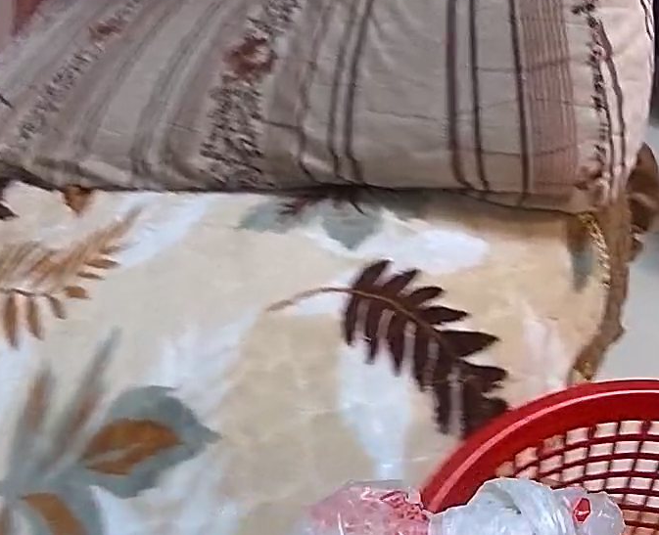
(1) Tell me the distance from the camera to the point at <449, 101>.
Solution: 14 in
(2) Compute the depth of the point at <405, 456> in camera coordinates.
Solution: 9 in
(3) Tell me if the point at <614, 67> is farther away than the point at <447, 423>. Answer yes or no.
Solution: yes
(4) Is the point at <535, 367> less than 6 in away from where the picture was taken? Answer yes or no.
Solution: no
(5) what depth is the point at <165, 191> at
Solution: 18 in
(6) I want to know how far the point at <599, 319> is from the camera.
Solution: 15 in
